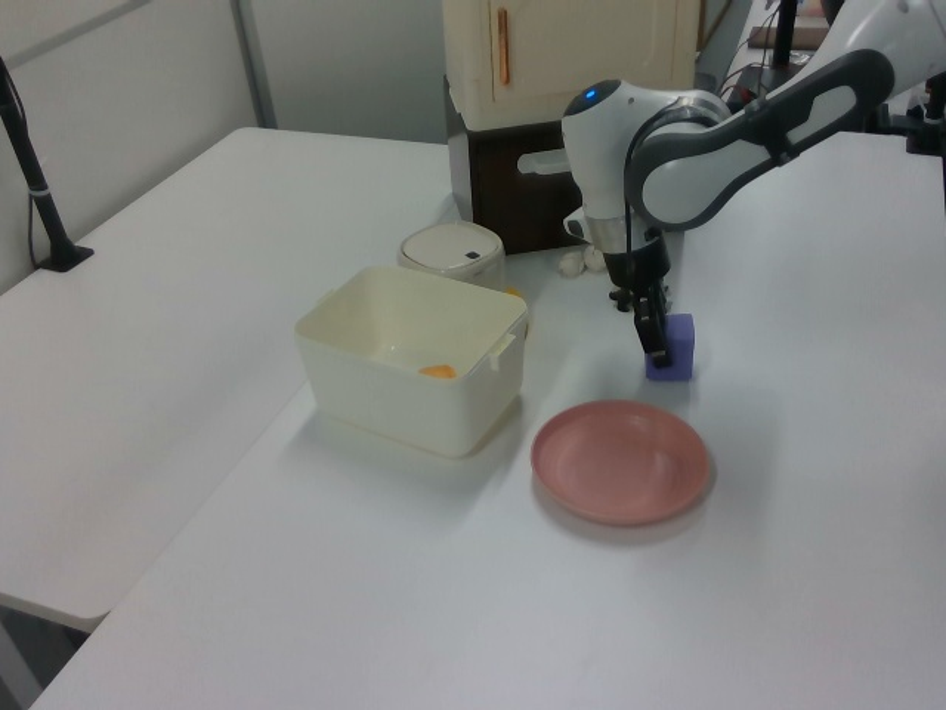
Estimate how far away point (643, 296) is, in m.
1.064
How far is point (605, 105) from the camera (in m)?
0.940
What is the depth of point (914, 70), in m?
0.812
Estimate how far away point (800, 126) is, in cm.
82.8
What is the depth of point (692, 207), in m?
0.879
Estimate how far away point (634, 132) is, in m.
0.961
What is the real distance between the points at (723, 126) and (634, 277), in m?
0.240
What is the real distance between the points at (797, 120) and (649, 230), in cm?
22.7
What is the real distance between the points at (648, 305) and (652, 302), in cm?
0.6
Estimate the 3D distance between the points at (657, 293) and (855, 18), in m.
0.375
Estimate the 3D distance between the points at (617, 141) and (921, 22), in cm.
29.9
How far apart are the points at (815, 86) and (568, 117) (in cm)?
25.6
